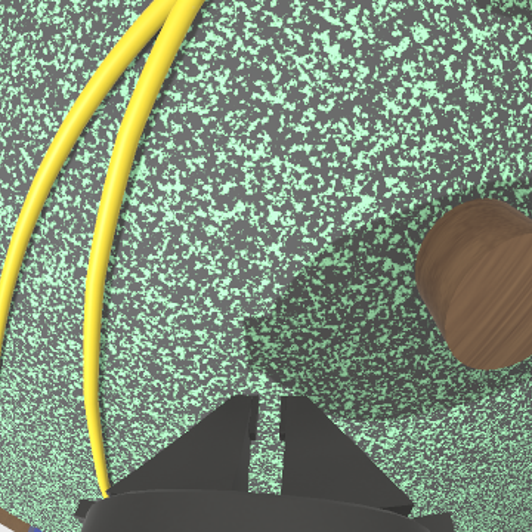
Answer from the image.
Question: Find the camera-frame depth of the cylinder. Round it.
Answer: The image puts the cylinder at a depth of 8 cm.

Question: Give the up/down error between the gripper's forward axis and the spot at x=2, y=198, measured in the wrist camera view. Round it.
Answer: The up/down move of the end effector in its own frame that lines it up with the spot at x=2, y=198 is 7 cm up.

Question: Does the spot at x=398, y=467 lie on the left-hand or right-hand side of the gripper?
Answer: For alignment with the spot at x=398, y=467, the direction of travel is right.

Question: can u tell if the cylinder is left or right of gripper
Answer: The lateral correction needed for the cylinder is to the right.

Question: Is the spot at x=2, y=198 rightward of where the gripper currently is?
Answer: no

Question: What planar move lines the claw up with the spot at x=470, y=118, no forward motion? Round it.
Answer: The end effector points straight at the spot at x=470, y=118 after shifting 6 cm to the right and 9 cm up.

